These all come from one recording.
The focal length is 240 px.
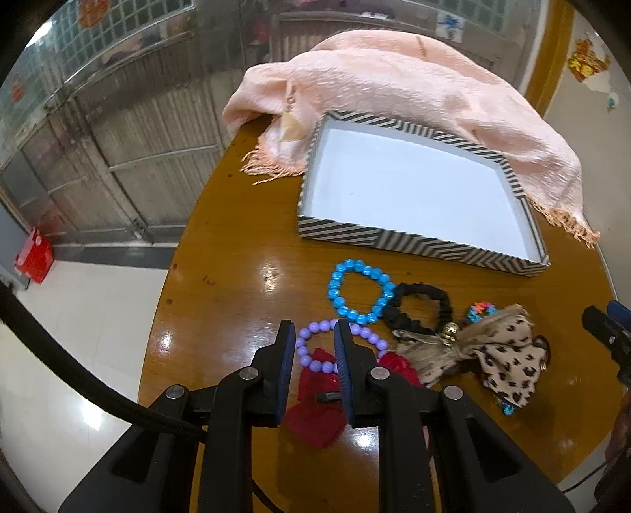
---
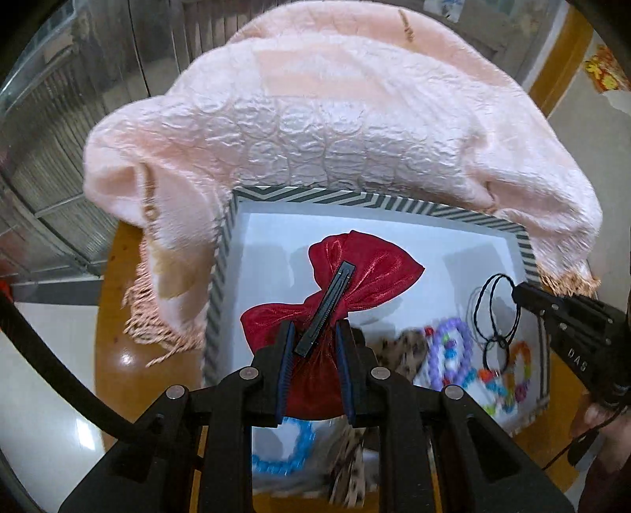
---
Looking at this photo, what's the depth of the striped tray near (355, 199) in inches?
The z-distance from the camera to the striped tray near (355, 199) is 7.8 inches.
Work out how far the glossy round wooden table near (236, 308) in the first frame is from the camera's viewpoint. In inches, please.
Relative to the camera, the glossy round wooden table near (236, 308) in the first frame sits at a depth of 8.5 inches.
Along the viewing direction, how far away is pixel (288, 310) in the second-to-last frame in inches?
From the look of it, pixel (288, 310) in the second-to-last frame is 8.5 inches from the camera.
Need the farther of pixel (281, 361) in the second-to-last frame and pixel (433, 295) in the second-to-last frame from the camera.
Between pixel (281, 361) in the second-to-last frame and pixel (433, 295) in the second-to-last frame, the object deeper in the scene is pixel (433, 295) in the second-to-last frame.
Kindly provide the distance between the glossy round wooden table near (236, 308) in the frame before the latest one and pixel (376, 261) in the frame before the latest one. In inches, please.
From the glossy round wooden table near (236, 308) in the frame before the latest one to pixel (376, 261) in the frame before the latest one it is 5.7 inches.
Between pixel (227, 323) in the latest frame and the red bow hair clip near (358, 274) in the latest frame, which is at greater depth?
Of the two, pixel (227, 323) in the latest frame and the red bow hair clip near (358, 274) in the latest frame, the farther is pixel (227, 323) in the latest frame.
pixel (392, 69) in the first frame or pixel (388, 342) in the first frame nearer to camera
Of the two, pixel (392, 69) in the first frame and pixel (388, 342) in the first frame, the one nearest the camera is pixel (388, 342) in the first frame.
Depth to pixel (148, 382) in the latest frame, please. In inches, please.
The z-distance from the camera to pixel (148, 382) in the latest frame is 6.0 inches.
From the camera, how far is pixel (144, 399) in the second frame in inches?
The distance between the lens and pixel (144, 399) in the second frame is 5.7 inches.
